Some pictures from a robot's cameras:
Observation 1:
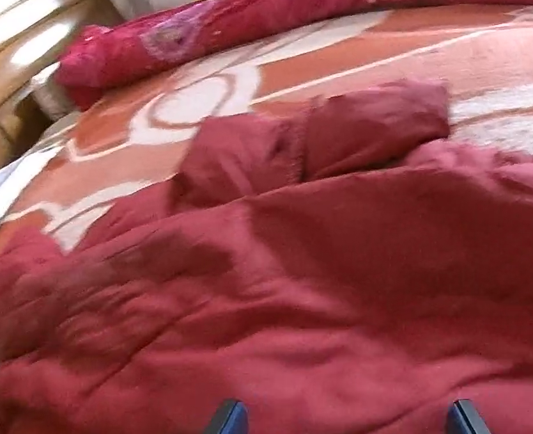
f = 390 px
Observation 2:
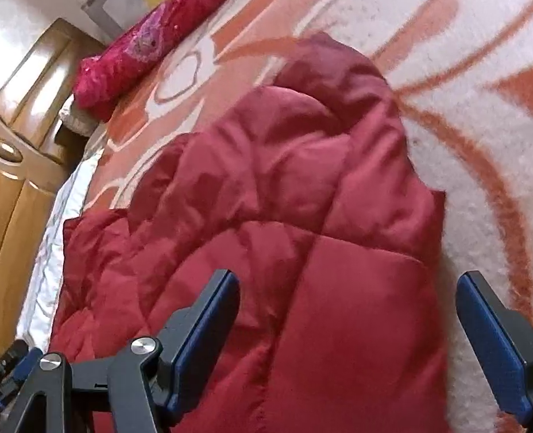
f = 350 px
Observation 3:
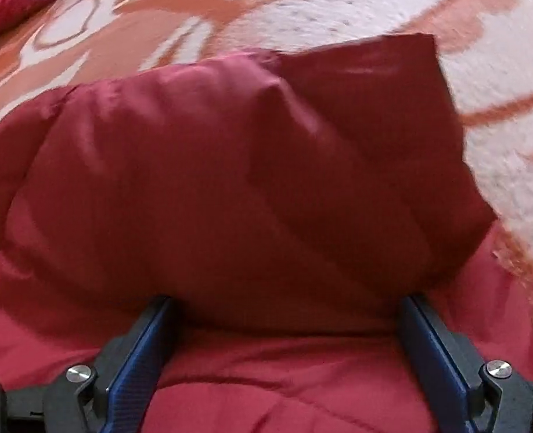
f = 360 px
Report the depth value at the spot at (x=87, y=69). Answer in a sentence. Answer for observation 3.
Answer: From where the picture was taken, the spot at (x=87, y=69) is about 36.6 cm away.
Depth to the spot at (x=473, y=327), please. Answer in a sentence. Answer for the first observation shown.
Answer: The range from the camera to the spot at (x=473, y=327) is 14.0 cm.
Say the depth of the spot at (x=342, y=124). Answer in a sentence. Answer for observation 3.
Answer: The photo places the spot at (x=342, y=124) at a depth of 9.8 cm.
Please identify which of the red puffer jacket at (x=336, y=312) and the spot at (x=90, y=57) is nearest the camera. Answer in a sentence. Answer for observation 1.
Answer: Of the red puffer jacket at (x=336, y=312) and the spot at (x=90, y=57), the shallower in depth is the red puffer jacket at (x=336, y=312).
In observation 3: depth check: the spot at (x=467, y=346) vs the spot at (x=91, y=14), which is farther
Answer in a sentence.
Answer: Of the spot at (x=467, y=346) and the spot at (x=91, y=14), the one farther from the camera is the spot at (x=91, y=14).
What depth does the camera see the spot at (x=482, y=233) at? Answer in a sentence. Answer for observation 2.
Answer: The spot at (x=482, y=233) sits 17.1 cm from the camera.
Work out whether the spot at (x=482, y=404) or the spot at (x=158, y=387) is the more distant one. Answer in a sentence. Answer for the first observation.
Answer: Of the spot at (x=482, y=404) and the spot at (x=158, y=387), the one sitting further away is the spot at (x=158, y=387).
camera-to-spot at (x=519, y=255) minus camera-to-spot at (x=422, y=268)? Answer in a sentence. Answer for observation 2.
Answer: Depth-wise, the spot at (x=519, y=255) exceeds the spot at (x=422, y=268) by 2.0 cm.
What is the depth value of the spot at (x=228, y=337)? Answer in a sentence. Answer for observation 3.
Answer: The spot at (x=228, y=337) is at a depth of 11.5 cm.
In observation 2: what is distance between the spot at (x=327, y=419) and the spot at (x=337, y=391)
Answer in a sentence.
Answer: The vector from the spot at (x=327, y=419) to the spot at (x=337, y=391) has a length of 1.3 cm.
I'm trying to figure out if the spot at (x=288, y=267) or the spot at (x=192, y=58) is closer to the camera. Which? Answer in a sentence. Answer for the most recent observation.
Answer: For the spot at (x=288, y=267) versus the spot at (x=192, y=58), closer to the camera is the spot at (x=288, y=267).
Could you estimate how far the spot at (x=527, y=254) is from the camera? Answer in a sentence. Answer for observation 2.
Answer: The distance between the lens and the spot at (x=527, y=254) is 14.4 cm.
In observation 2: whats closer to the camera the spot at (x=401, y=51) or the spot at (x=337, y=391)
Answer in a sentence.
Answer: Between the spot at (x=401, y=51) and the spot at (x=337, y=391), the one that comes first in depth is the spot at (x=337, y=391).
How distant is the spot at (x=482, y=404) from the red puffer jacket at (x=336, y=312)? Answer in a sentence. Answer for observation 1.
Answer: From the red puffer jacket at (x=336, y=312) to the spot at (x=482, y=404) it is 7.5 cm.
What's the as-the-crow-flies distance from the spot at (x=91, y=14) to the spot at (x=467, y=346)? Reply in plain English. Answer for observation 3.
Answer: Straight-line distance, the spot at (x=91, y=14) to the spot at (x=467, y=346): 66.9 cm.
